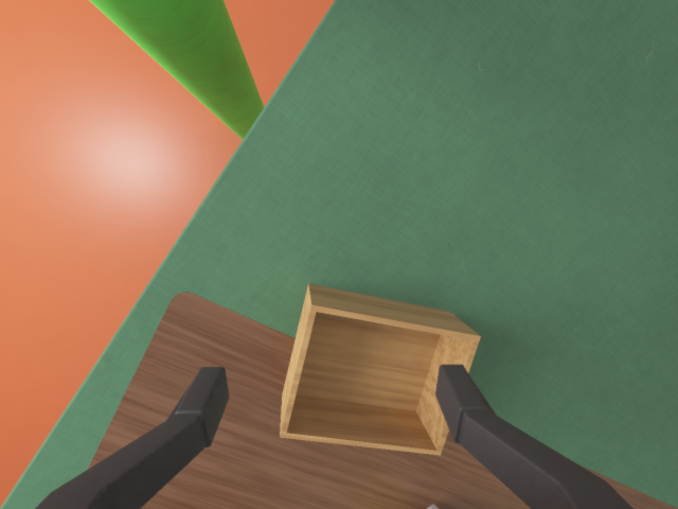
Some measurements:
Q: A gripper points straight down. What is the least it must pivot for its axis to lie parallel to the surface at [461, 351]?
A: 0°.
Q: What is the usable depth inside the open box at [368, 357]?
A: 3.9 centimeters.
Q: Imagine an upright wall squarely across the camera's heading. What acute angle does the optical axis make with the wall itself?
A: 14°.
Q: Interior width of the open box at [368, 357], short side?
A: 8.1 centimeters.
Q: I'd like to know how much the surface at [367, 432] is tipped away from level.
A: 90°.
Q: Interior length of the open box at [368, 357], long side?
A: 10.3 centimeters.
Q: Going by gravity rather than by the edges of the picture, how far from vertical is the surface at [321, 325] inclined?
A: 90°.
